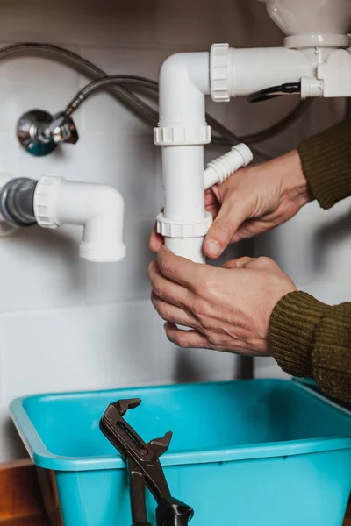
In this photo, does the sweater cuff at pixel (295,332) lie less than 70 cm from the point the shot was taken from? Answer yes or no. -> no
In this photo, does the pipe coupling nut at pixel (220,73) lie less than 80 cm from the point the shot was taken from? Answer yes or no. -> no
In this photo, does the white pvc pipe at pixel (183,156) lie less than 170 cm from the point the shot was taken from? Answer yes or no. -> yes
In this photo, does pixel (210,29) lie less than 70 cm from the point the shot was taken from? Answer yes or no. -> no
